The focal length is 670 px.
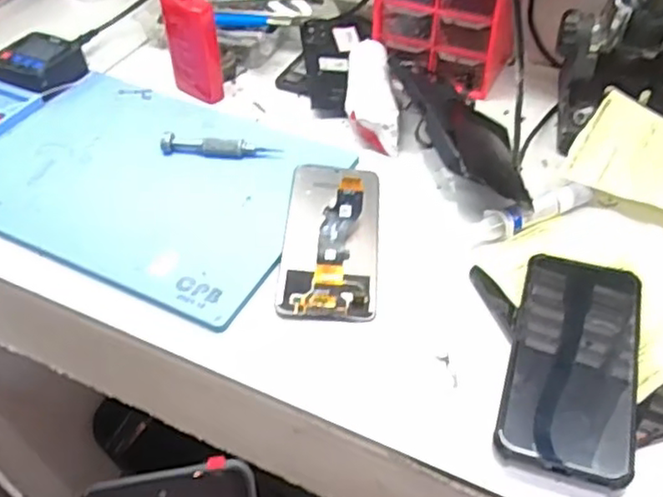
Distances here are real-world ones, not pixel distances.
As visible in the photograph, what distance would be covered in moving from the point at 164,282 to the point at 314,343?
12.2 centimetres

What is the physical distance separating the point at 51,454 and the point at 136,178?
0.555m

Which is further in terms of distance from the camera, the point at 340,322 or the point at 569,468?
the point at 340,322

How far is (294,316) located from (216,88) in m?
0.298

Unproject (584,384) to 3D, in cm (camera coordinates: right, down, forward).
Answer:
(15.5, 8.4, 40.8)

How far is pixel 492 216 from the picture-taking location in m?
0.529

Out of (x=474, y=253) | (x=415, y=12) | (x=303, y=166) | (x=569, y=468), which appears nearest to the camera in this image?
(x=569, y=468)

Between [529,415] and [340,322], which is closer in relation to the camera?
[529,415]

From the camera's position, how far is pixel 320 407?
16.91 inches

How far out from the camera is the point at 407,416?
426 mm

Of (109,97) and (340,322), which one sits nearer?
(340,322)

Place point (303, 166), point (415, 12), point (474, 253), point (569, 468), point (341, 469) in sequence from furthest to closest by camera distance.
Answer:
point (415, 12) > point (303, 166) > point (474, 253) > point (341, 469) > point (569, 468)

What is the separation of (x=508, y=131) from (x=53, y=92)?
17.77 inches

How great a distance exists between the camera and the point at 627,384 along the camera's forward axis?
40.8 centimetres

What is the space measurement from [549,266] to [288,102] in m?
0.320

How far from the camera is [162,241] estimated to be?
52.5 cm

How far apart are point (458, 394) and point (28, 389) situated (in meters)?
0.667

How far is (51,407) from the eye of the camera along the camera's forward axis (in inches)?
36.75

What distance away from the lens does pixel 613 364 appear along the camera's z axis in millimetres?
414

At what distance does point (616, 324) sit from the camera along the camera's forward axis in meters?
0.432

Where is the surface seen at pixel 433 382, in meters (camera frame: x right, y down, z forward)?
(0.068, 0.088, 0.439)

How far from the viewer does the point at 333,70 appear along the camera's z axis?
692 millimetres

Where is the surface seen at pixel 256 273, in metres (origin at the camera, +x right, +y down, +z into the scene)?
(-0.056, 0.018, 0.496)
